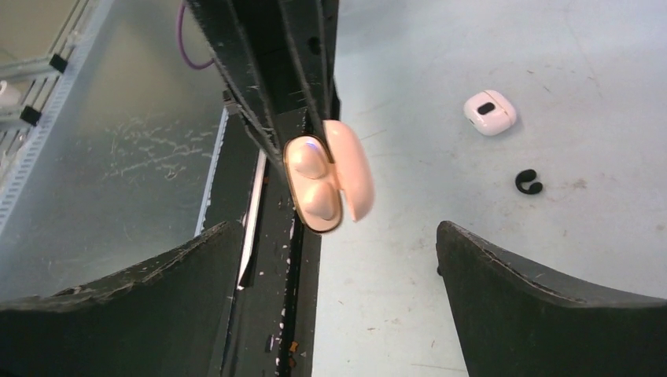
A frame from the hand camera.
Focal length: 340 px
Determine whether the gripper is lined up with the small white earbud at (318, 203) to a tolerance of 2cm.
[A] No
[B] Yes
[B]
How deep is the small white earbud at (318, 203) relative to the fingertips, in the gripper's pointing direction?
1.7cm
